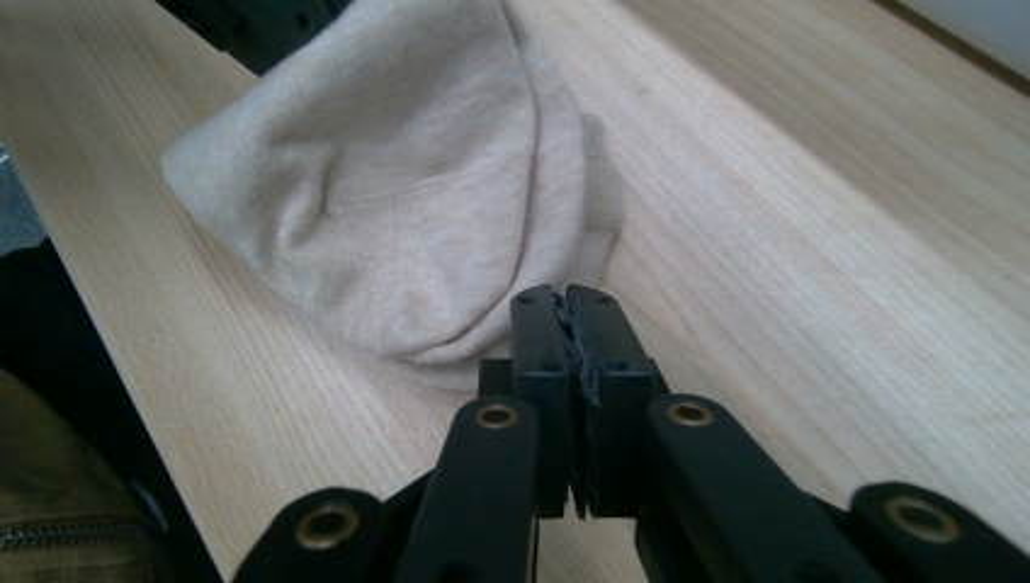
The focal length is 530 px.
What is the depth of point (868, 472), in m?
0.109
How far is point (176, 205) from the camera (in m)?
0.159
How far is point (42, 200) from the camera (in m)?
0.168
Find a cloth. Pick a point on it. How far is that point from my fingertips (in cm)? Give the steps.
Where the fingertips would meet: at (555, 322), depth: about 11.2 cm
Cloth: at (402, 197), depth: about 12.0 cm
Forward = object depth - fingertip depth = 12.0 - 11.2 = 0.8 cm
Right of the fingertips: about -3.4 cm
Down from the fingertips: about -2.8 cm
Distance = sqrt(forward^2 + right^2 + down^2) = sqrt(0.8^2 + (-3.4)^2 + (-2.8)^2) = 4.5 cm
